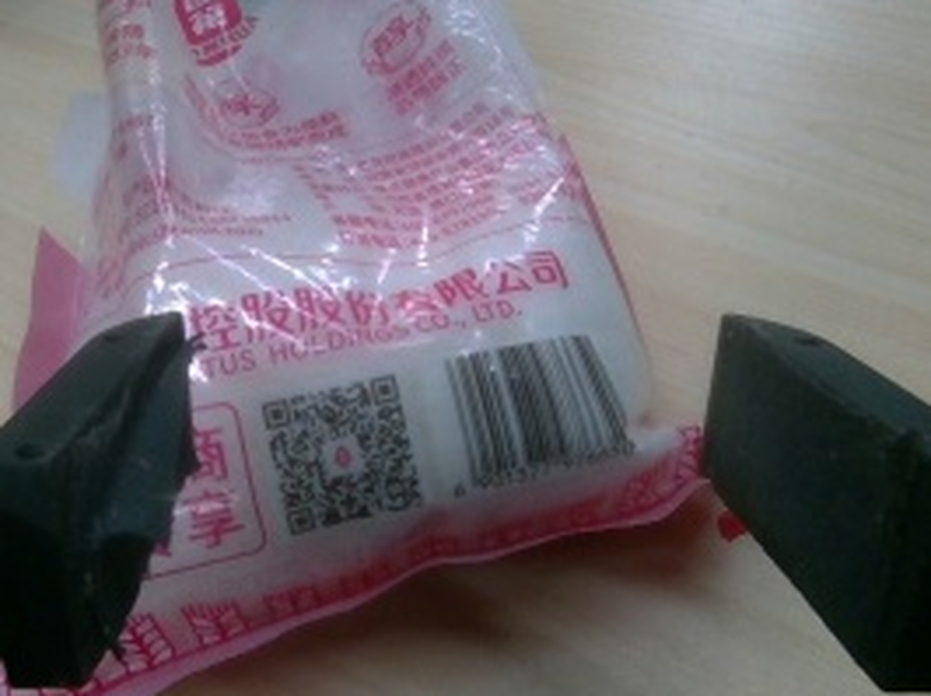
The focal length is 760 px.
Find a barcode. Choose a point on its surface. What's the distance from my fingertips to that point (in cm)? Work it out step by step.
Where the fingertips would meet: at (436, 348), depth ≈ 11.2 cm
Barcode: at (537, 393), depth ≈ 12.1 cm
Forward = object depth - fingertip depth = 12.1 - 11.2 = 0.9 cm
Right of the fingertips ≈ 1.7 cm
Down from the fingertips ≈ 0.8 cm
Distance = sqrt(forward^2 + right^2 + down^2) = sqrt(0.9^2 + 1.7^2 + 0.8^2) = 2.1 cm
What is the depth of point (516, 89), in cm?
16.7
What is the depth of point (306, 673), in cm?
14.1
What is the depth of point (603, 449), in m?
0.12
